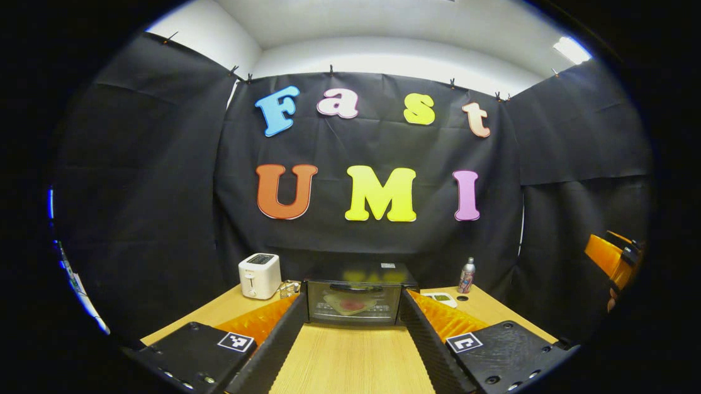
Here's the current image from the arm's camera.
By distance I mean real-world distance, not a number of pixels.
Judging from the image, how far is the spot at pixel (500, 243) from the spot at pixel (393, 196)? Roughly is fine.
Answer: 73 cm.
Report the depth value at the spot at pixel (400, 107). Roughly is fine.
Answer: 100 cm.
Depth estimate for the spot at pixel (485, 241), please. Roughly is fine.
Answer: 92 cm.
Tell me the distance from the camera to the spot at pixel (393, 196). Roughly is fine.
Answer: 97 cm.
